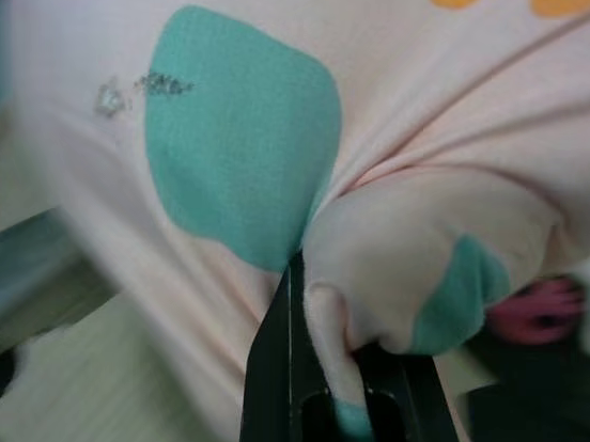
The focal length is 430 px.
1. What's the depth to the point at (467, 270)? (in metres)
0.069 metres.
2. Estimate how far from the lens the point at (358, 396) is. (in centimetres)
6.3 centimetres.
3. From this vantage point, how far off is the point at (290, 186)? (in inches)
3.5 inches.
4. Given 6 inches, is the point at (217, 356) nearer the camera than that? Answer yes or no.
Yes.
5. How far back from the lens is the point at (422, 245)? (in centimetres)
6.7 centimetres.
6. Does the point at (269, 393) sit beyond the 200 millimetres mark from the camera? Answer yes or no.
No.
